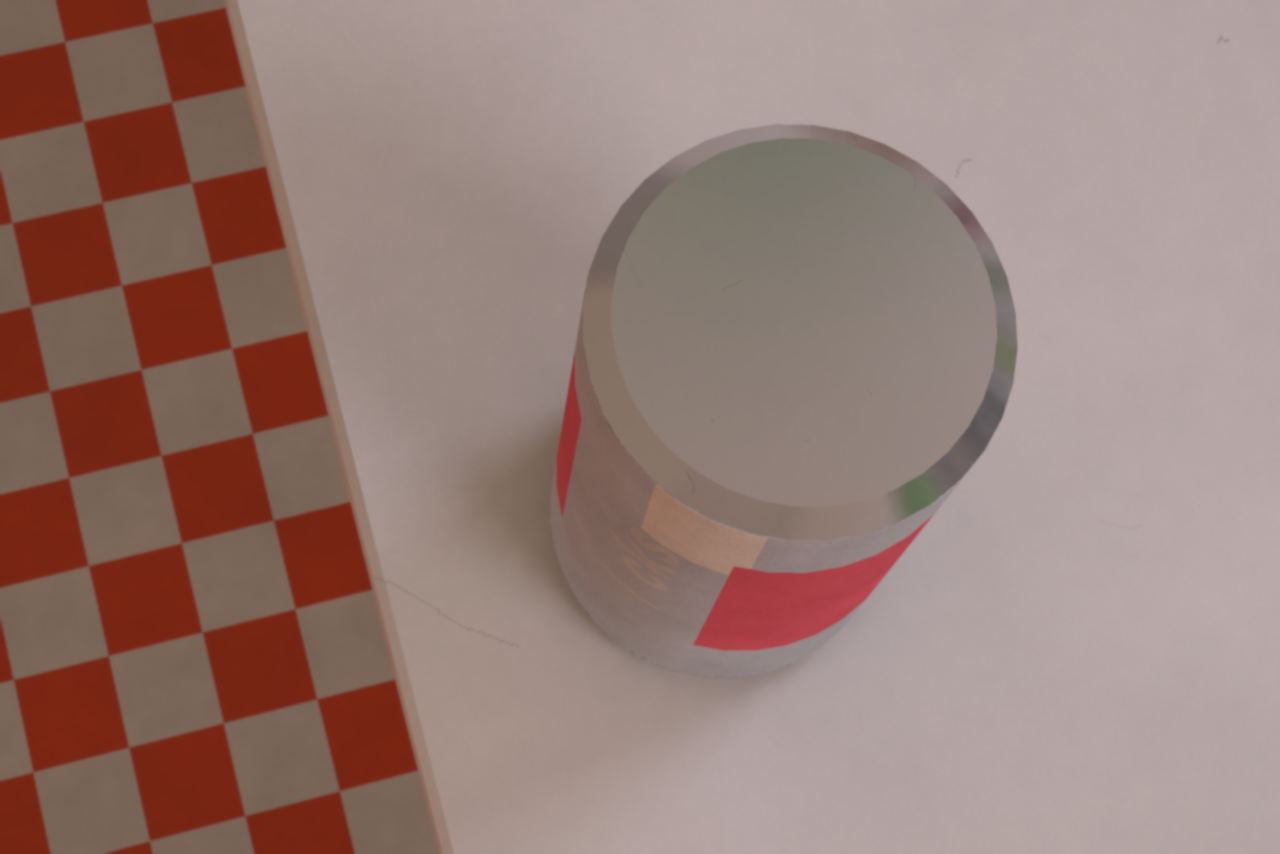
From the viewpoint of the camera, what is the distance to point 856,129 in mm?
503

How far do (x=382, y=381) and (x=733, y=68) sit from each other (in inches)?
3.91

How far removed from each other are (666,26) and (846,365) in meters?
0.167

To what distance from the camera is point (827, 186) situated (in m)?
0.367

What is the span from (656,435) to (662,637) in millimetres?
93

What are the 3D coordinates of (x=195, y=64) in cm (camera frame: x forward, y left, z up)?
(141.2, 25.9, 21.1)

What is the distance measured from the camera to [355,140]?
0.494 metres

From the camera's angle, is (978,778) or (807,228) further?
(978,778)

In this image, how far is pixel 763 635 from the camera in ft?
1.392

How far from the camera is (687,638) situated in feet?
1.423

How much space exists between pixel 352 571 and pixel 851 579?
3.163 feet

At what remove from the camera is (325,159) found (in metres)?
0.492

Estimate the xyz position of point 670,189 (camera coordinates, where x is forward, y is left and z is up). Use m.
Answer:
(0.365, -0.005, 0.036)

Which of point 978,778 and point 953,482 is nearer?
point 953,482

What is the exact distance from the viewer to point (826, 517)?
35.4cm

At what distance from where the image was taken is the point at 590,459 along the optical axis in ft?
1.264
